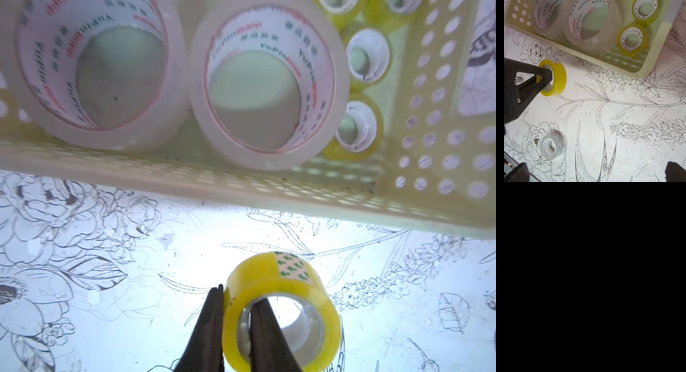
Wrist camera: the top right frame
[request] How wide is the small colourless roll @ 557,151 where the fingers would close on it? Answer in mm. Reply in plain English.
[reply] Side to side, the width of the small colourless roll @ 557,151 is about 50 millimeters.
